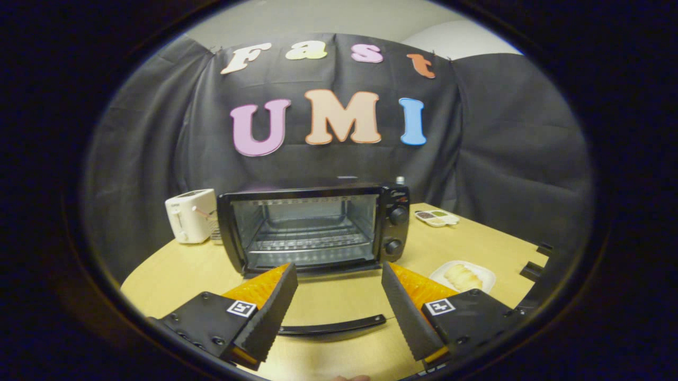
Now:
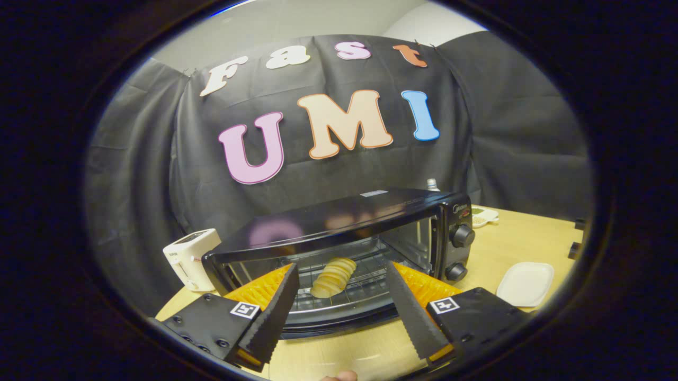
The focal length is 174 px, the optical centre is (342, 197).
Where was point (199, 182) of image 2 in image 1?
[204, 149]
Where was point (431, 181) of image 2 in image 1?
[400, 178]
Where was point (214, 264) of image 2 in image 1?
[225, 202]
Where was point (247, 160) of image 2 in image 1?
[251, 135]
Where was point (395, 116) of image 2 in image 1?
[388, 119]
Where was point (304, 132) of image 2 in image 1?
[305, 120]
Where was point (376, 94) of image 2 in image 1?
[376, 97]
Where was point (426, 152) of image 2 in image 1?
[409, 155]
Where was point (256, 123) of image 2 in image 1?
[266, 105]
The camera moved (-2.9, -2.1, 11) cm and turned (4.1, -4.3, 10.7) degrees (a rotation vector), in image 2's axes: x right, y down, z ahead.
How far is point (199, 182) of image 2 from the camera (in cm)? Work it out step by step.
Same point in image 1: (204, 149)
Lens distortion: too large to triangulate
Depth by eye ≈ 57.9 cm
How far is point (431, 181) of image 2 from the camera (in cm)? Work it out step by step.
Same point in image 1: (400, 178)
Lens distortion: too large to triangulate
Depth by eye ≈ 45.3 cm
